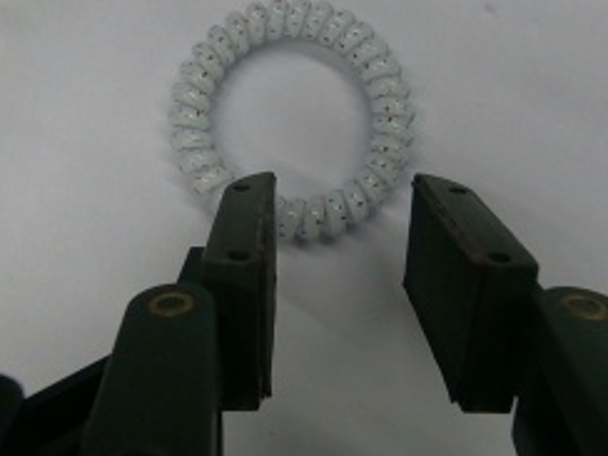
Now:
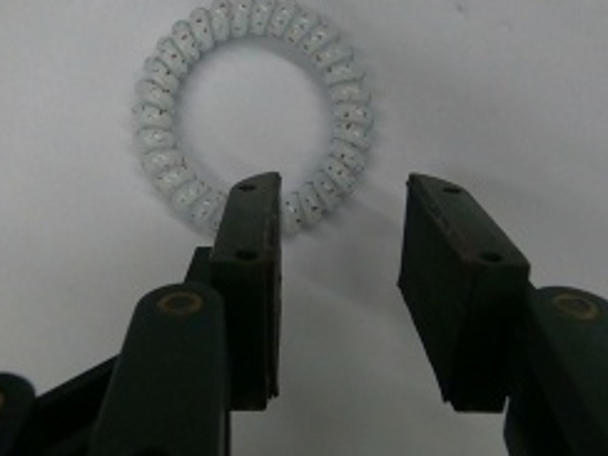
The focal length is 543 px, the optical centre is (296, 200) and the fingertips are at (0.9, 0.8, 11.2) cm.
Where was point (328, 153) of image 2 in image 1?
[370, 149]
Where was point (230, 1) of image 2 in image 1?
[264, 4]
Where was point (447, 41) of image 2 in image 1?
[479, 38]
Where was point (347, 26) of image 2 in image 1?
[380, 27]
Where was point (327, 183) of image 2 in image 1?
[372, 178]
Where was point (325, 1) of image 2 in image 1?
[357, 4]
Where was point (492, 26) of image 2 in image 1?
[522, 23]
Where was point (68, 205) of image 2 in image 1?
[100, 214]
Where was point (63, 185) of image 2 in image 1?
[95, 194]
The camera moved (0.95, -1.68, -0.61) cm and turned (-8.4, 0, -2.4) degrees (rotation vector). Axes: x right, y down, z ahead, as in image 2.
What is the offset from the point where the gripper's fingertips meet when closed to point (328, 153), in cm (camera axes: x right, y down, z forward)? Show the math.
In image 1: (370, 149)
Lens distortion: small
With the camera's turn undone = (370, 149) rotated by (8.4, 0, 2.4) degrees = (376, 70)
Shift in y = 70 - 153 = -83 px
Pixels from centre = 70 - 200 = -130 px
Depth = (focal length * move down - pixels from centre * move ahead) / shift = (543 * (-1.68) - (-130) * (-0.61)) / (-83) = (-912.24 - 79.3) / (-83) = -991.54 / (-83) = 11.9 cm
Right of the camera = (x - centre x) * depth / focal length = (328 - 296) * 11.9 / 543 = 0.7 cm
Down from the camera = (y - centre y) * depth / focal length = (153 - 200) * 11.9 / 543 = -1.0 cm
From the fingertips = (right, down, depth) - fingertips = (0.7, -1.0, 11.9) - (0.9, 0.8, 11.2) = (-0.2, -1.8, 0.7) cm
Between the fingers? maybe
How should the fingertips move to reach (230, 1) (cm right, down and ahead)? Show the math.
In image 1: (264, 4)
Lens distortion: small
With the camera's turn undone = (264, 4) rotated by (8.4, 0, 2.4) degrees = (272, -93)
Shift in y = -93 - 1 = -94 px
Pixels from centre = -93 - 200 = -293 px
Depth = (focal length * move down - pixels from centre * move ahead) / shift = (543 * (-1.68) - (-293) * (-0.61)) / (-94) = (-912.24 - 178.73) / (-94) = -1090.97 / (-94) = 11.6 cm
Right of the camera = (x - centre x) * depth / focal length = (230 - 296) * 11.6 / 543 = -1.4 cm
Down from the camera = (y - centre y) * depth / focal length = (1 - 200) * 11.6 / 543 = -4.3 cm
From the fingertips = (right, down, depth) - fingertips = (-1.4, -4.3, 11.6) - (0.9, 0.8, 11.2) = (-2.3, -5.1, 0.4) cm
Between the fingers? no
